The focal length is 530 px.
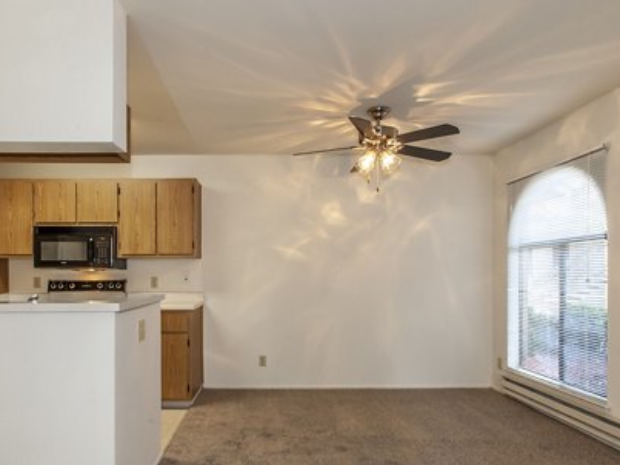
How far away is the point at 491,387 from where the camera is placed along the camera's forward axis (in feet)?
18.2

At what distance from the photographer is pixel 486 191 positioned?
227 inches

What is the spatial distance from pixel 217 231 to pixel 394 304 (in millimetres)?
1986

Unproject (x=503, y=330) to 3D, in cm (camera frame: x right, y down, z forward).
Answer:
(192, 98, 541)

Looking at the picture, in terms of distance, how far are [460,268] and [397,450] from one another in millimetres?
2599

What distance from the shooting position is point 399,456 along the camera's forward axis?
3399mm

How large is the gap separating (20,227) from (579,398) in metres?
4.98

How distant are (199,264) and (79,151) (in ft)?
9.56

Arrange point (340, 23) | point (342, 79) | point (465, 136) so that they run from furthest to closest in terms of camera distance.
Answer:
point (465, 136)
point (342, 79)
point (340, 23)

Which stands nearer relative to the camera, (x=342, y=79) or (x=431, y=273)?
(x=342, y=79)

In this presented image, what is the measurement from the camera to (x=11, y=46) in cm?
233

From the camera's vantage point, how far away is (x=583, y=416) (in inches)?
161

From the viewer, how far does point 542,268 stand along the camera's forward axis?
4.80 meters

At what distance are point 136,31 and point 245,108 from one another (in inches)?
50.7

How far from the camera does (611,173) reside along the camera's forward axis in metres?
3.92

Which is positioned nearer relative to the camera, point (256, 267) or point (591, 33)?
point (591, 33)

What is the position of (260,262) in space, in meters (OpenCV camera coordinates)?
(-0.52, 0.31, 5.44)

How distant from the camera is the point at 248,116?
163 inches

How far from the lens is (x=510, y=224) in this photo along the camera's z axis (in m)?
5.37

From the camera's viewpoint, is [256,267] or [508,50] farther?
[256,267]

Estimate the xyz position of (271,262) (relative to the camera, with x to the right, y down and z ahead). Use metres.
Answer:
(-0.41, 0.31, 5.45)

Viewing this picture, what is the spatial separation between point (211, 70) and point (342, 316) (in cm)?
307

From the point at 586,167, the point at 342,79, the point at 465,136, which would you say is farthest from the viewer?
the point at 465,136
